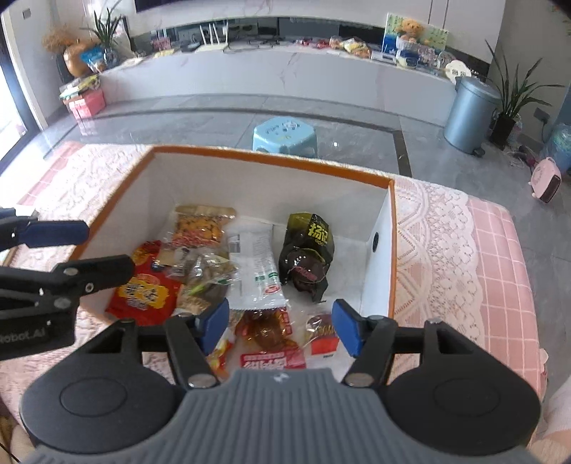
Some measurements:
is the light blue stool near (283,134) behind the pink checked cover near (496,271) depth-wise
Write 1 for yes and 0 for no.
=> 1
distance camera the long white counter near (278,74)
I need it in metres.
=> 1.326 m
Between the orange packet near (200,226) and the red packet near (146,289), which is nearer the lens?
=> the red packet
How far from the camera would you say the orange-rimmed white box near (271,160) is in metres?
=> 0.275 m
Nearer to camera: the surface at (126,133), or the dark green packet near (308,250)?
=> the dark green packet near (308,250)
